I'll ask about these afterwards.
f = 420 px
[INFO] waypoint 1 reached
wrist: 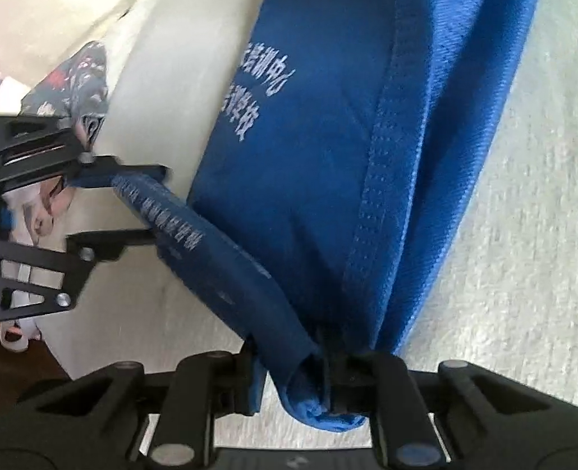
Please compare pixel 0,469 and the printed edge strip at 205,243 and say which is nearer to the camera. pixel 0,469
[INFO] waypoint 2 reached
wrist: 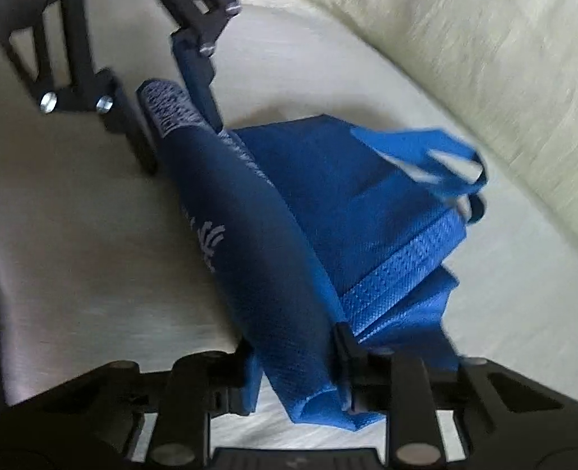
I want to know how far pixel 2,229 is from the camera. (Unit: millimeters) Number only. 167
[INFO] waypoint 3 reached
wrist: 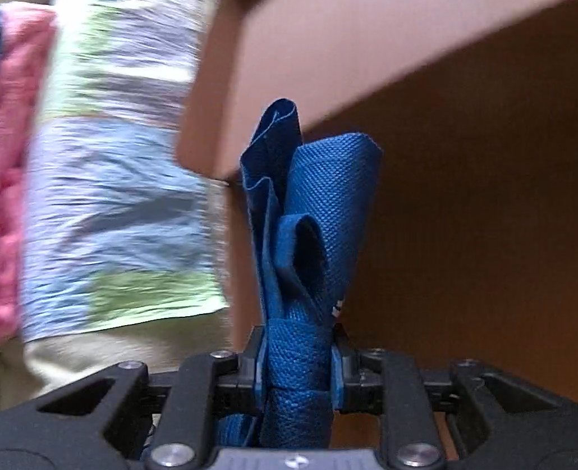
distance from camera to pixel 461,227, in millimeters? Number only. 289
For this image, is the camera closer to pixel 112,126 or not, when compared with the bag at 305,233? No.
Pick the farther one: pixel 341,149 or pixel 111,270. pixel 111,270
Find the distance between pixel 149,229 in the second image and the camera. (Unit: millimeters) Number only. 200
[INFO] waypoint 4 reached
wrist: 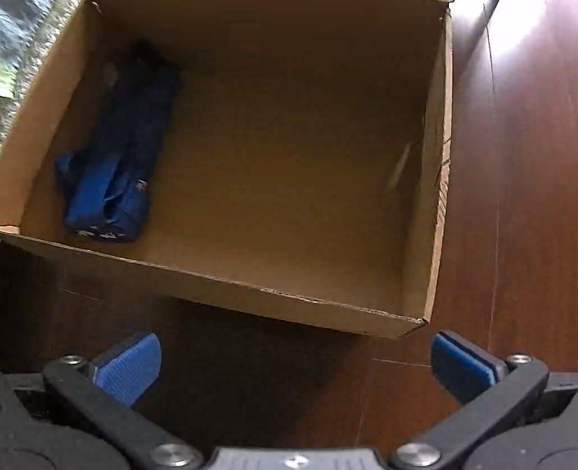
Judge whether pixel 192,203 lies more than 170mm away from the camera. Yes.
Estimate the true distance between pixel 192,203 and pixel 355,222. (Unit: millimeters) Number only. 142
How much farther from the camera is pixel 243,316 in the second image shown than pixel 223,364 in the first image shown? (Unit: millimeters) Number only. 28
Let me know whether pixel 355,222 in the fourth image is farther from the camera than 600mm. No.
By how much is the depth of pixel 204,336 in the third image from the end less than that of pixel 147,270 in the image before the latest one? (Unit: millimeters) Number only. 214
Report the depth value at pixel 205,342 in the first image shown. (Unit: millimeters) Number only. 265
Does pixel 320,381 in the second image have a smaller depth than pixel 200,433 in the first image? No.
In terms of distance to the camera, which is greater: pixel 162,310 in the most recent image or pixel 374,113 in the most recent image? pixel 162,310 in the most recent image
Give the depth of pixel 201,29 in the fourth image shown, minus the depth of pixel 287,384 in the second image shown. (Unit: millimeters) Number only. 226
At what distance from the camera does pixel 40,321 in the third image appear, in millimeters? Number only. 325
